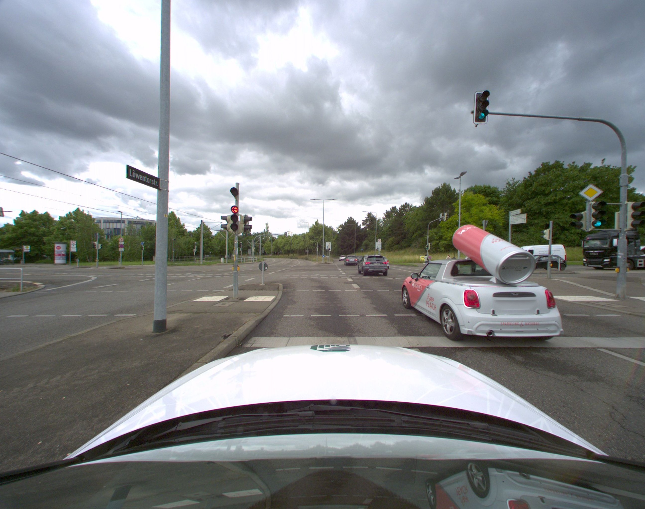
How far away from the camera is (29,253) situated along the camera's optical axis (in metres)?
51.7

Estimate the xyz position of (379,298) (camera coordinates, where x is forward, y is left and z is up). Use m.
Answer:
(8.25, -1.80, -1.53)

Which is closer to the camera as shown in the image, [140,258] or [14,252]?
[140,258]

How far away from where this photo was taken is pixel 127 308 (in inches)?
273

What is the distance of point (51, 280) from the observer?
1535 centimetres

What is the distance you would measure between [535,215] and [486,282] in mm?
54441

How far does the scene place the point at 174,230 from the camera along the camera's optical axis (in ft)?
197

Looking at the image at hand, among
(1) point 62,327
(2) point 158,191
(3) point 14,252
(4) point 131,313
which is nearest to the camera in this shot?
(2) point 158,191

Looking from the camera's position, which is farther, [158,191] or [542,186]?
[542,186]

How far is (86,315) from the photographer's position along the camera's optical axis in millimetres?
6279

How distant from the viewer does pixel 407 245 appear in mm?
68029

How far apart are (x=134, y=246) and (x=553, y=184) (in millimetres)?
77200

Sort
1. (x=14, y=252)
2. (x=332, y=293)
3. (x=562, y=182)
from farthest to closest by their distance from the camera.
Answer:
(x=14, y=252)
(x=562, y=182)
(x=332, y=293)

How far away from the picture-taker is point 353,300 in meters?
7.90

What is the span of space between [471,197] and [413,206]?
76.8 ft

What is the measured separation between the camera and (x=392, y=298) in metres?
8.14

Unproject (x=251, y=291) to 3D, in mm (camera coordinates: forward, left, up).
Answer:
(9690, 3024, -1525)

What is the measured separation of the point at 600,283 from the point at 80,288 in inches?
980

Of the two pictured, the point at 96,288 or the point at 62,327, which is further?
the point at 96,288

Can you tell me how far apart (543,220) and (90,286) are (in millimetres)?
59356

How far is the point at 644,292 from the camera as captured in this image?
8.79m

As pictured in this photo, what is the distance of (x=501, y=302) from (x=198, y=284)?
12821 mm

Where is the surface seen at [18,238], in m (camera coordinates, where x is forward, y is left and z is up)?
(51.16, 65.53, 3.01)
